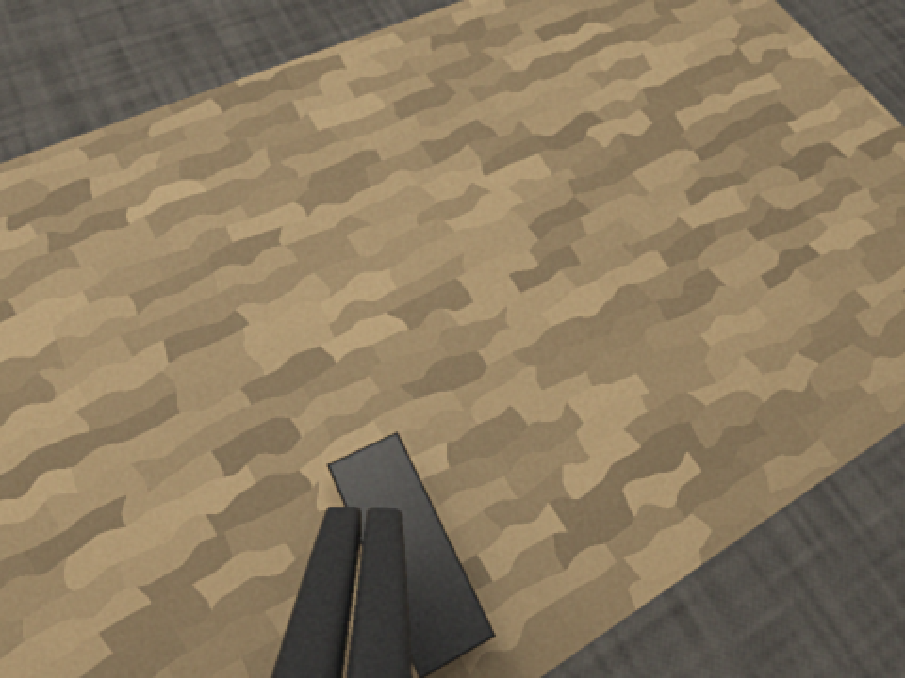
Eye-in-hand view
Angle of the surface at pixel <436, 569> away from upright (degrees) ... 90 deg
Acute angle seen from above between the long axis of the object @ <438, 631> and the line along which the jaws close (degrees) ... 62 deg
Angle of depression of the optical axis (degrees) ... 67 deg
